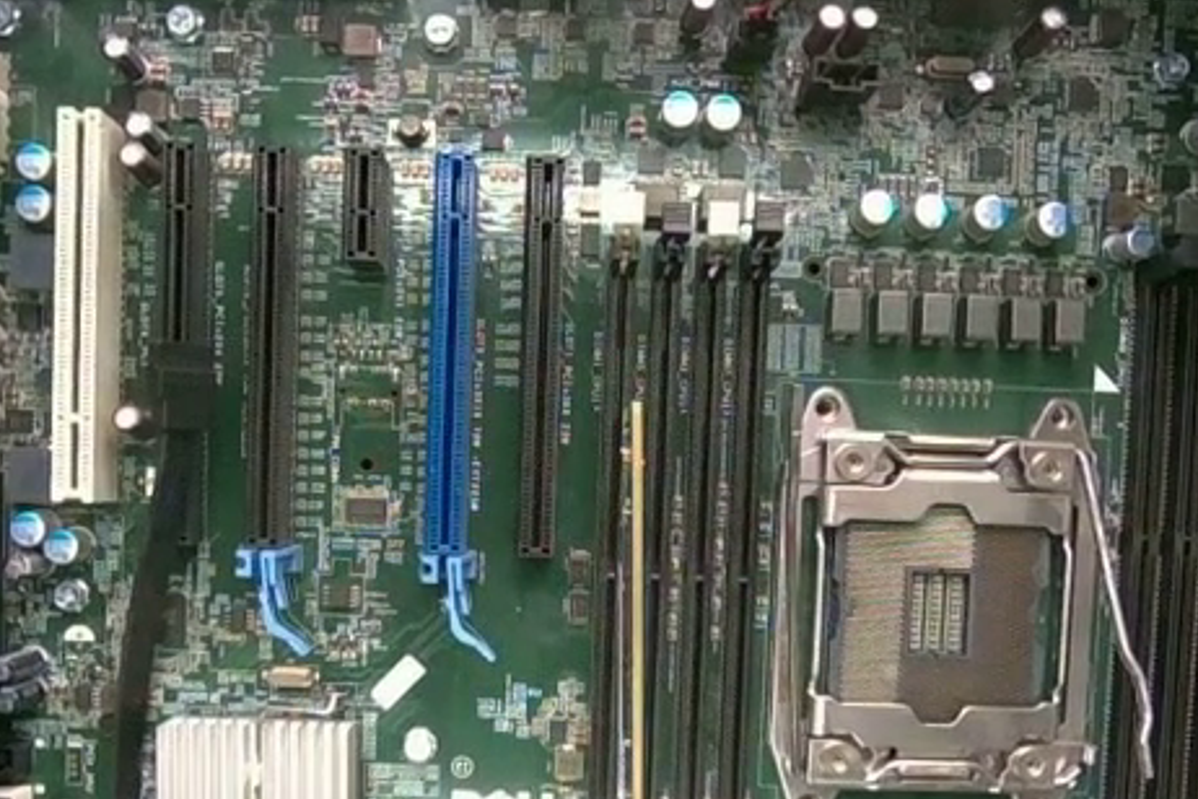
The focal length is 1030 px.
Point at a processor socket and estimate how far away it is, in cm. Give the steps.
Position in the image: (932, 556)
Opposite edges: (930, 791), (941, 436)
Apparent size = sqrt((941 - 930)^2 + (791 - 436)^2) = 355 px
Real size ≈ 8.3 cm
Depth = focal length * real size / apparent size = 1030 * 8.3 / 355 = 24.1 cm
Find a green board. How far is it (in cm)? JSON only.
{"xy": [563, 73], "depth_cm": 23.5}
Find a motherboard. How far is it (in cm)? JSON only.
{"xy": [610, 310], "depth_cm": 23.5}
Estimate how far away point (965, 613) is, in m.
0.240
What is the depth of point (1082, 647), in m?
0.241
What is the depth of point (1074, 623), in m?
0.241
